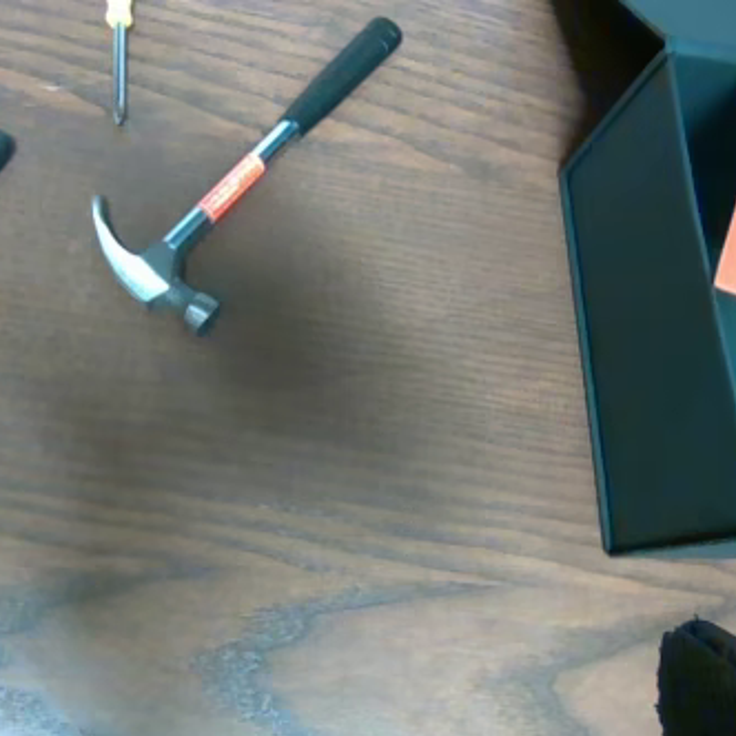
the screwdriver at <118, 63> fingertip range:
0.29 meters
jaw tip to the hammer at <147, 273> distance:
0.20 meters
